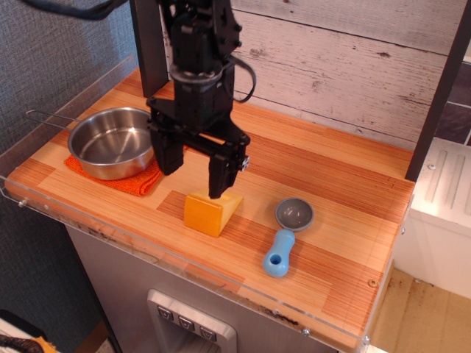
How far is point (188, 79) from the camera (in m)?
0.32
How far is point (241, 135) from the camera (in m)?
0.35
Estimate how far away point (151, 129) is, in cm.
38.3
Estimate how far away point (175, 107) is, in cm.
35.6
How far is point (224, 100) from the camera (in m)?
0.36
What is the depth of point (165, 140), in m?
0.39
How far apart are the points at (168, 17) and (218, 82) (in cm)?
6.1
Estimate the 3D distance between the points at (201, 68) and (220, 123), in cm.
5.4
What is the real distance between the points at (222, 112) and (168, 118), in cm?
5.0
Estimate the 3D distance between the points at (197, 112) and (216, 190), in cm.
7.1
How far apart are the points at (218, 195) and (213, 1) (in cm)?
16.0
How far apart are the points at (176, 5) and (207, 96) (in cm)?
6.9
